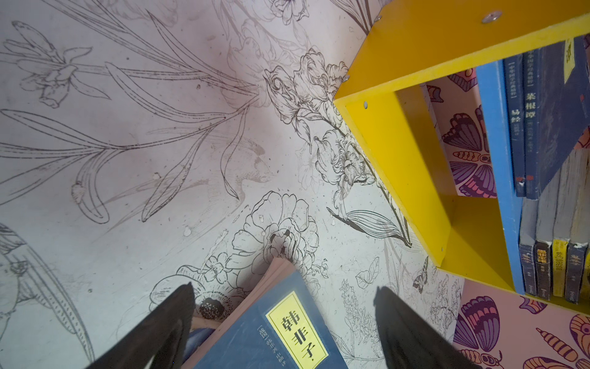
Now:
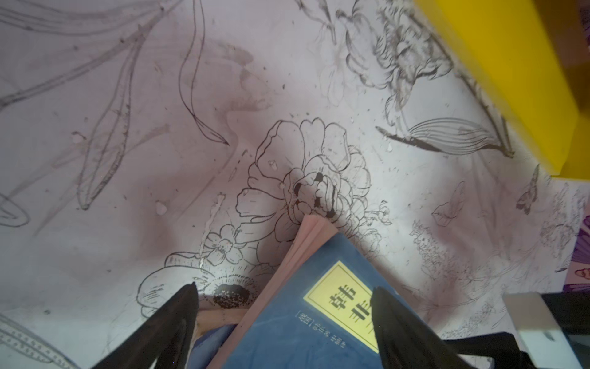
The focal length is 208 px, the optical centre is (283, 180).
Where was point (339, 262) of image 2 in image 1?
[293, 292]
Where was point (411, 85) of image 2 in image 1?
[350, 186]
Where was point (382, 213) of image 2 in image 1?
[322, 268]
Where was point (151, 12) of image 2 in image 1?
[218, 118]
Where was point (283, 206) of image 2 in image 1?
[261, 248]
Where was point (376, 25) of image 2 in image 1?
[334, 148]
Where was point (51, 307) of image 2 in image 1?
[94, 287]
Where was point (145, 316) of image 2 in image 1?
[150, 310]
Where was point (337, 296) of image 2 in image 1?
[287, 319]
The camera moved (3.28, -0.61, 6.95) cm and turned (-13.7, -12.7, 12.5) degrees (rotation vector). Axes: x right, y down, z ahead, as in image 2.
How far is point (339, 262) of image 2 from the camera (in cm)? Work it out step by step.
Same point in image 1: (293, 292)
Lens distortion: small, but non-square pixels can throw off triangulation
Depth by eye ≈ 12.2 cm
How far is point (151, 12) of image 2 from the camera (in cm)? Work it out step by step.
Same point in image 1: (218, 118)
Lens distortion: small, but non-square pixels can throw off triangulation
Depth by eye ≈ 9.8 cm
